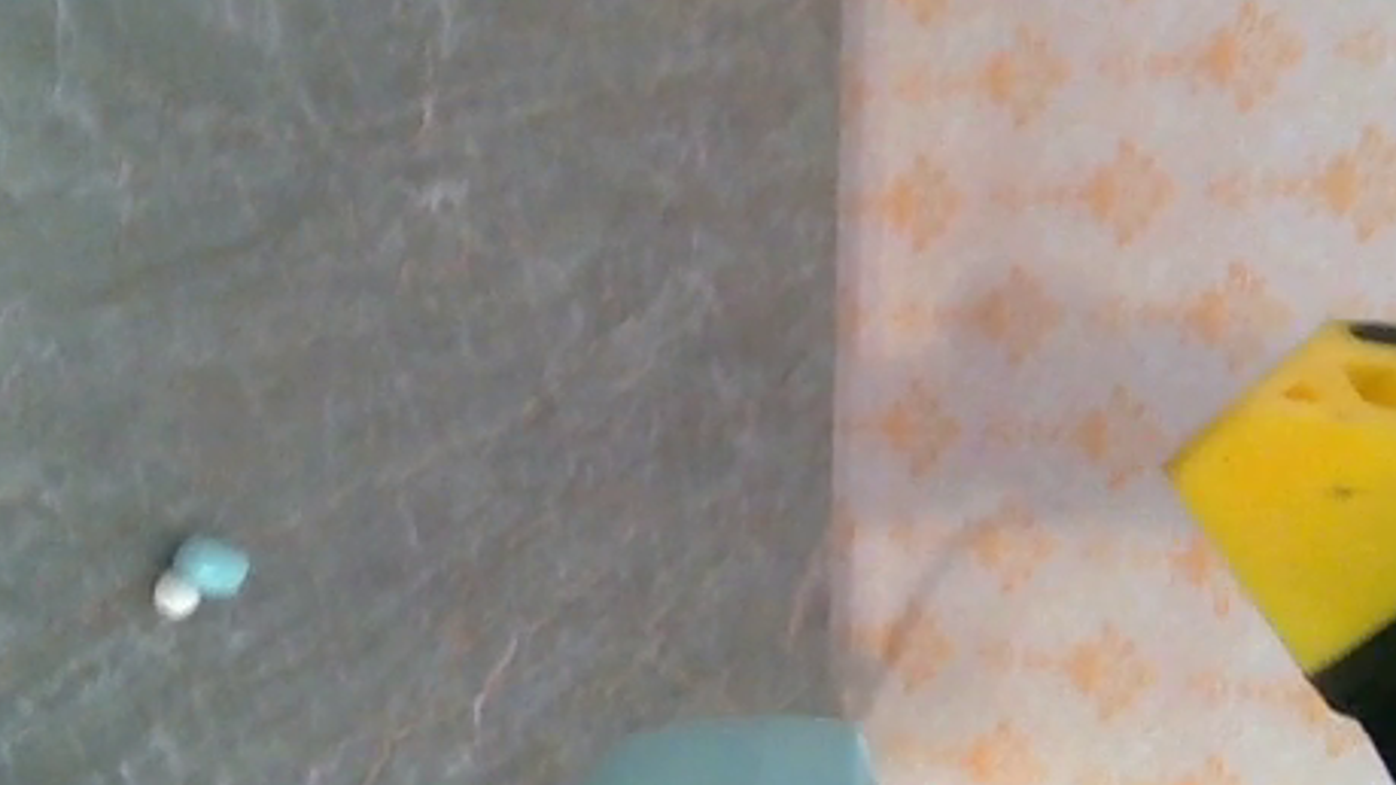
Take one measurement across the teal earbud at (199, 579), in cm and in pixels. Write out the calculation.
Actual span ≈ 2.4 cm
Edges: (156, 579), (244, 579)
Apparent span = 244 − 156 = 88 px
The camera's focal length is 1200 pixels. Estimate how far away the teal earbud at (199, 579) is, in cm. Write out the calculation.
Depth = focal length × actual span ÷ apparent span = 1200 × 2.4 ÷ 88 = 32.7 cm
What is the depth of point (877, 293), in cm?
77.5
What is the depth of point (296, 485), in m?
0.38
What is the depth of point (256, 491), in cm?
36.2
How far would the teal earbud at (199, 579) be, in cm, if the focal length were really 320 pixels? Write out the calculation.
Depth = focal length × actual span ÷ apparent span = 320 × 2.4 ÷ 88 = 8.7 cm
